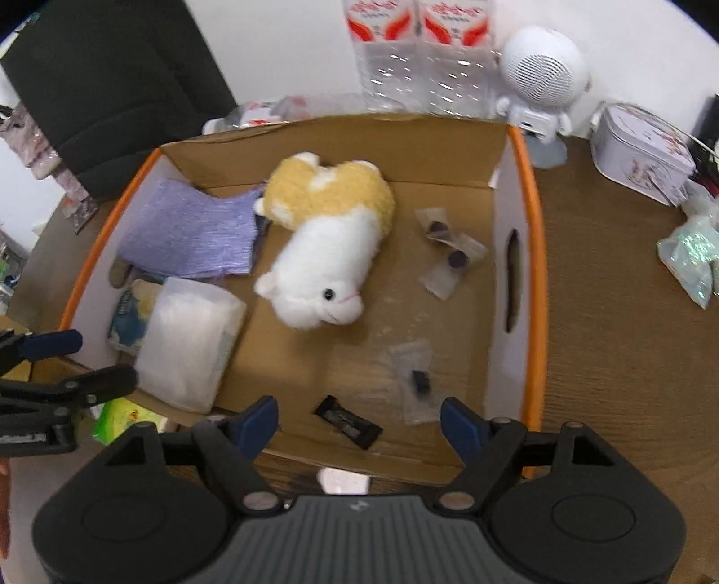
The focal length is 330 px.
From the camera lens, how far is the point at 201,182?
0.30 m

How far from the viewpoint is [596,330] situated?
0.20 metres

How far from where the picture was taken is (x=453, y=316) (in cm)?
21.6

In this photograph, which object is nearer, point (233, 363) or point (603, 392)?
point (603, 392)

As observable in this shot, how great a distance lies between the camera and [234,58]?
0.28 metres

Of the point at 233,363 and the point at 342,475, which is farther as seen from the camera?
the point at 233,363

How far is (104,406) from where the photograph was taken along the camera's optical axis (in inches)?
7.73

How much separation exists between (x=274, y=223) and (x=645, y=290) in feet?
1.04

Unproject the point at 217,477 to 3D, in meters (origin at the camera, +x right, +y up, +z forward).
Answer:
(-0.031, -0.033, 0.062)

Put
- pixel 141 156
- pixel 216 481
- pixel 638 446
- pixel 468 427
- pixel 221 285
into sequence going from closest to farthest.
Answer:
pixel 216 481, pixel 468 427, pixel 638 446, pixel 221 285, pixel 141 156

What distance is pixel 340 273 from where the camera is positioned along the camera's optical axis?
0.20m

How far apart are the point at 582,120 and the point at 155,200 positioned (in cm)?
45.4

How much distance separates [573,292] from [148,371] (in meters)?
0.31

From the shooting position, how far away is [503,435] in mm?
83

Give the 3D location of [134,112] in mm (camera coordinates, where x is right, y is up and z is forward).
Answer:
(-229, 213, 229)

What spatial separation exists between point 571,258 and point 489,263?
0.233ft

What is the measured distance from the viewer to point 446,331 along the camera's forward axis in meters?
0.21

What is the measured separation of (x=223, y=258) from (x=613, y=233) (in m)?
0.33

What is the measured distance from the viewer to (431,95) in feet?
0.82

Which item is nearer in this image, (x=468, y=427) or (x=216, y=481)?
(x=216, y=481)

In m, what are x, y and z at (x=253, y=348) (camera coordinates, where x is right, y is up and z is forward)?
(-0.078, -0.018, 0.233)

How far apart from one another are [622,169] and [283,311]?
33.3 centimetres

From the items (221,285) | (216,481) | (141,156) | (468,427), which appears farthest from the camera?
(141,156)
